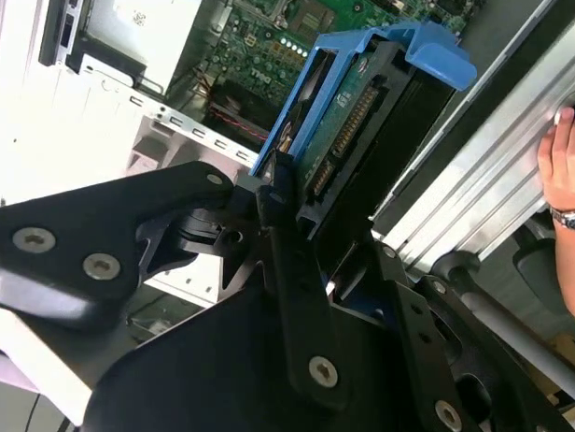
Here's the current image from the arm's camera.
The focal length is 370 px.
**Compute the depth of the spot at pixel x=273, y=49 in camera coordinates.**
~17.1 inches

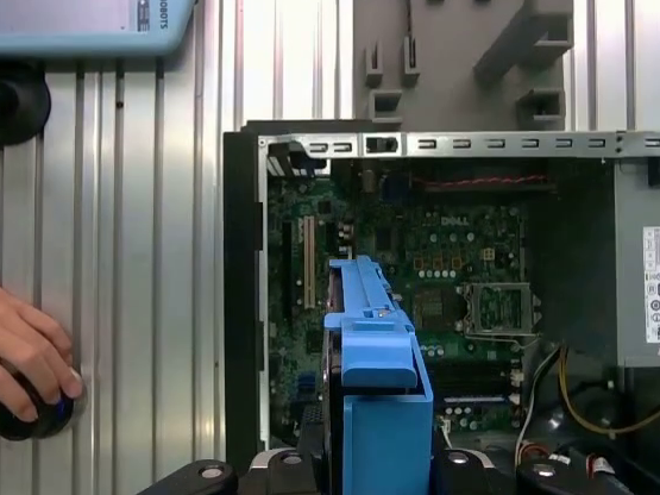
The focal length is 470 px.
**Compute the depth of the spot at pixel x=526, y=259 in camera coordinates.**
~17.6 inches

